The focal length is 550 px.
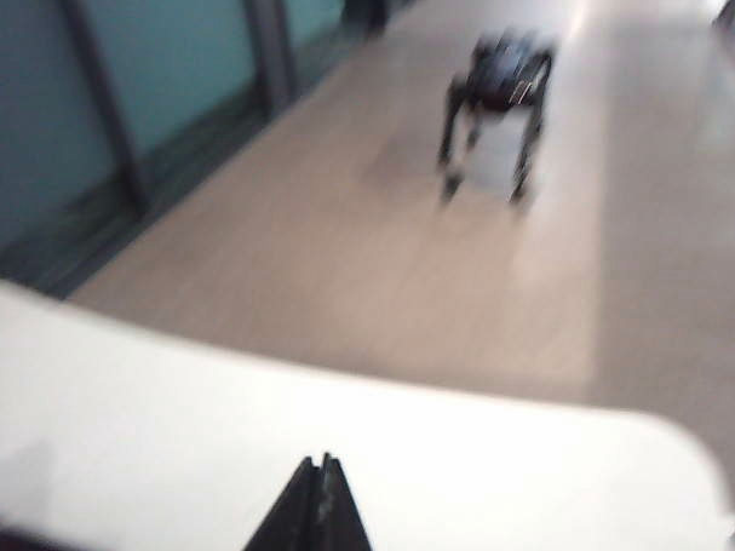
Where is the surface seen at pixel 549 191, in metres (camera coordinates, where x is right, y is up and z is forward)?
(0.585, 0.269, 1.764)

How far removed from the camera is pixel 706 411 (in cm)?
111.0

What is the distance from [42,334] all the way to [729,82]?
2640 millimetres

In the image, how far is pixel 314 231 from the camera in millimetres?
1685

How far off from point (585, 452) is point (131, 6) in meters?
1.605

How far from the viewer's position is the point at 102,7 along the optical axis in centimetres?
141.5

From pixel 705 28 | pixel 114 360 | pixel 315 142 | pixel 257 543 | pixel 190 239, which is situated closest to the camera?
pixel 257 543

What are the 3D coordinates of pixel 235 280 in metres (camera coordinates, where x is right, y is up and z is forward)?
(-0.365, -0.013, 1.527)

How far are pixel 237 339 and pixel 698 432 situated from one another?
101.3 centimetres

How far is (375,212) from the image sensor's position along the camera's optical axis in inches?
68.48

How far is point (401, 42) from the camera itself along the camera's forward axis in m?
2.871

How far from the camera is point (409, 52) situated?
275.9 cm

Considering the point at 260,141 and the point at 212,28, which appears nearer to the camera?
the point at 212,28

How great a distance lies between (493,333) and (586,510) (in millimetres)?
975

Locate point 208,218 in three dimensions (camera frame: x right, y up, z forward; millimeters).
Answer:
(-506, 182, 1765)

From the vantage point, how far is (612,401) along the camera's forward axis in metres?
1.145

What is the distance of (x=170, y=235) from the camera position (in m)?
1.703

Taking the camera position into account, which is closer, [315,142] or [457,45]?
[315,142]

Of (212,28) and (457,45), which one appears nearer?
(212,28)

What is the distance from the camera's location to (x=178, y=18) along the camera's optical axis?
5.409ft

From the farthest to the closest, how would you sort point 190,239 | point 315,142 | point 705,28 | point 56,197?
point 705,28 → point 315,142 → point 190,239 → point 56,197

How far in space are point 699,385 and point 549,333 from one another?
0.319 metres

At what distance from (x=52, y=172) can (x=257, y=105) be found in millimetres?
871
